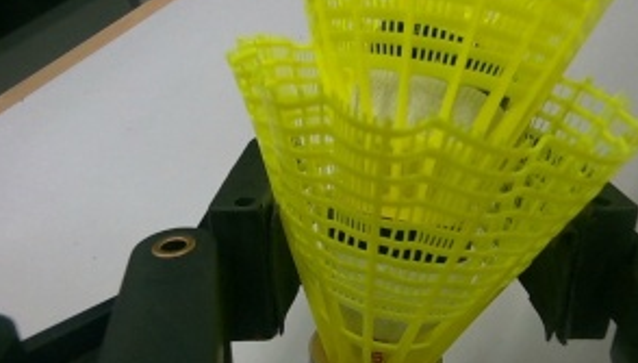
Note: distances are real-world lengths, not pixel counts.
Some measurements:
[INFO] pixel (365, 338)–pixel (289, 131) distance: 3.8 cm
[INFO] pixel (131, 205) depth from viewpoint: 23.3 cm
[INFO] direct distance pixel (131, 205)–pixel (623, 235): 21.1 cm
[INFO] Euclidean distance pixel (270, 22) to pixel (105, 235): 19.5 cm
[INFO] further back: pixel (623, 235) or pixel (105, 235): pixel (105, 235)
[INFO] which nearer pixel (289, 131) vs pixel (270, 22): pixel (289, 131)
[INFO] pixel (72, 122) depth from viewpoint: 31.6 cm
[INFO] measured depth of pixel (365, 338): 7.8 cm
